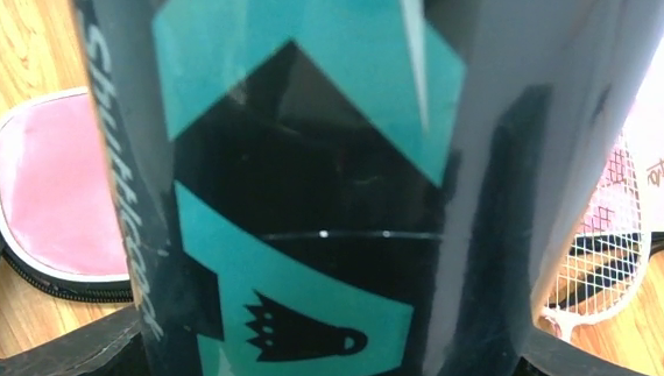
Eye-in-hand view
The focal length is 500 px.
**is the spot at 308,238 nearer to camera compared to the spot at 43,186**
Yes.

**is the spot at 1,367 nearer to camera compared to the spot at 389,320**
No.

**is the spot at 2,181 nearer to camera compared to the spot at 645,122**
Yes.

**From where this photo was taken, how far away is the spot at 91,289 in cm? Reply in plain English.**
That's 23.5 centimeters.

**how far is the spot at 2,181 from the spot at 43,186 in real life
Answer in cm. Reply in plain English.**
Looks like 1.6 centimeters.

